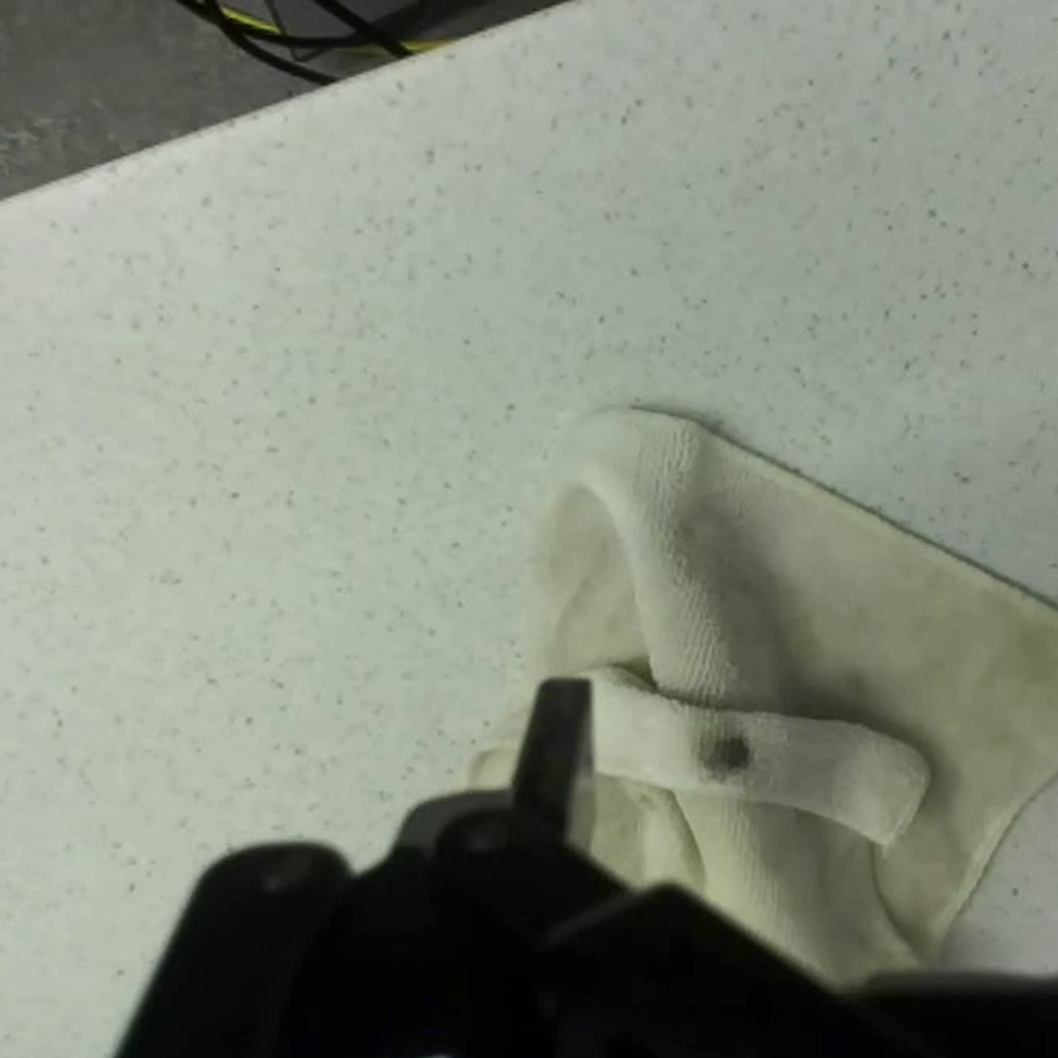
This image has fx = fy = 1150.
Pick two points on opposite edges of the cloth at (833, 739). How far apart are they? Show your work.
Physical size: about 17.4 cm
Endpoints: (528, 581), (1007, 829)
Size in pixels = sqrt((1007 - 528)^2 + (829 - 581)^2) = 539 px
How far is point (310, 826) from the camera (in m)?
0.39
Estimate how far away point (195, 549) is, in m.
0.36
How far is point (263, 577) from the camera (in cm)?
36.1
